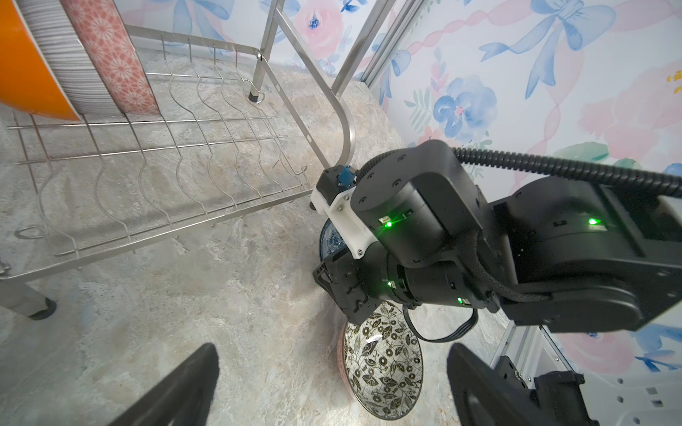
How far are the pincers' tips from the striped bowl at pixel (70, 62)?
Around 11.1 inches

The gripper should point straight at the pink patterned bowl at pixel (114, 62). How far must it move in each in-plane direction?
Left: 7.3 inches and up: 4.2 inches

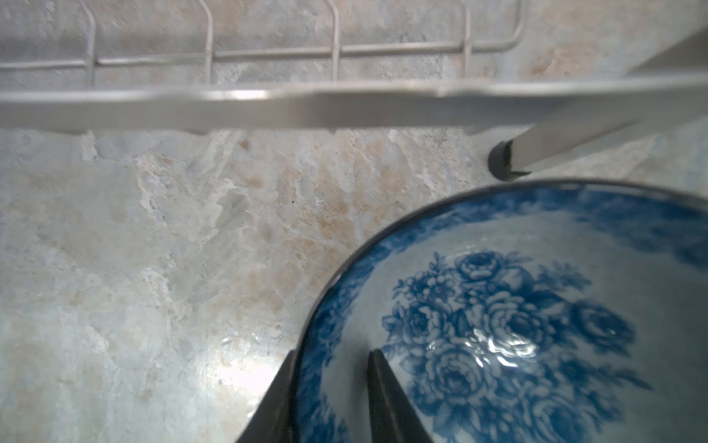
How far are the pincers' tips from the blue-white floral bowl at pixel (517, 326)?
Around 2.8 inches

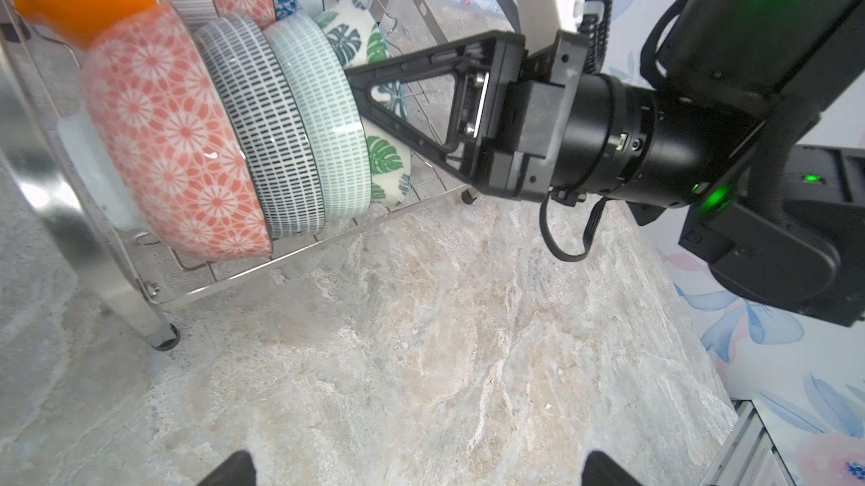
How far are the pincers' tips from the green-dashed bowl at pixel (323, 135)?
Around 5.5 inches

